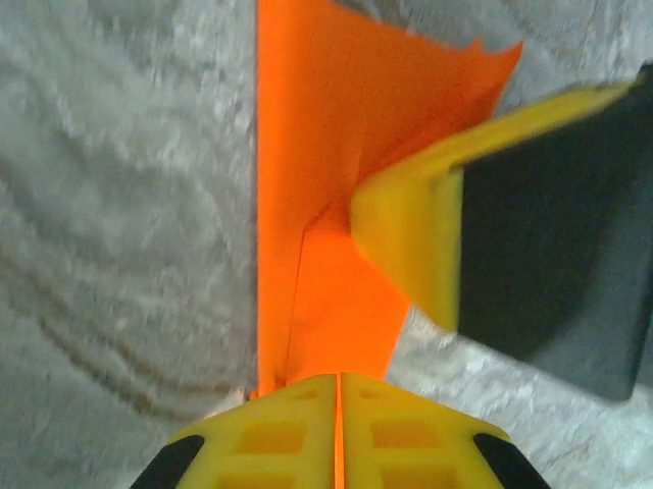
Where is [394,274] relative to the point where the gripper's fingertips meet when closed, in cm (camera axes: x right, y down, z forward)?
(1.4, -2.8, 0.2)

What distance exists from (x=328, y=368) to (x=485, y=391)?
0.082m

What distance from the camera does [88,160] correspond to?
76 mm

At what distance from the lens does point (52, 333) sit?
7.6cm

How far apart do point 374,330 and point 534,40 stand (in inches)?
5.15

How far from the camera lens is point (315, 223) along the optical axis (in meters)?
0.105

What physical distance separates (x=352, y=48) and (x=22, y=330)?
0.322 feet

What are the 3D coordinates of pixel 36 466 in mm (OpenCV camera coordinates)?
(-57, 43, 76)

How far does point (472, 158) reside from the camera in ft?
0.238

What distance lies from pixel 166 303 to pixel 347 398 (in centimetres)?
4.4

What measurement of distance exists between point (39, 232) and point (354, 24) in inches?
3.48

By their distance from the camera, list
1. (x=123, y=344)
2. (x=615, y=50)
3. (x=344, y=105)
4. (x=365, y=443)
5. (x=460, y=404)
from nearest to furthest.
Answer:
(x=365, y=443), (x=123, y=344), (x=344, y=105), (x=460, y=404), (x=615, y=50)

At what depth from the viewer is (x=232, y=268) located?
0.095 m

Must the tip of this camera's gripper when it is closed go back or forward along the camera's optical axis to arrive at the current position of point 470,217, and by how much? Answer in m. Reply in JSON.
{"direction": "back", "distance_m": 0.019}

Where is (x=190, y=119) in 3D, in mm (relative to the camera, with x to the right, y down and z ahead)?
(-31, -27, 86)

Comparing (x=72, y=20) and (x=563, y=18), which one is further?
(x=563, y=18)

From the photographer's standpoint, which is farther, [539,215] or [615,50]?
[615,50]

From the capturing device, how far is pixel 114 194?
79 millimetres

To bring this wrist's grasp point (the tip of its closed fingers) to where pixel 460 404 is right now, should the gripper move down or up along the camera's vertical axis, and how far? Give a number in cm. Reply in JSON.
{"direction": "down", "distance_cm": 2.6}

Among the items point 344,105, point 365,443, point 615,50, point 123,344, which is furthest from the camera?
point 615,50

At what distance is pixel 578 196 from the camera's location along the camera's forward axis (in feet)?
0.219

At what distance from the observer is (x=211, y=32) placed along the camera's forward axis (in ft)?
0.285

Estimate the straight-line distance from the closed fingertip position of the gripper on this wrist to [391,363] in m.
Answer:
0.040

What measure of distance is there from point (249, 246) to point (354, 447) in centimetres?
5.3

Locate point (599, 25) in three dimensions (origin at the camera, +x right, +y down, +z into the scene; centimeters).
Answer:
(12.5, -10.3, 18.5)

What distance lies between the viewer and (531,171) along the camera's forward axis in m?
0.068
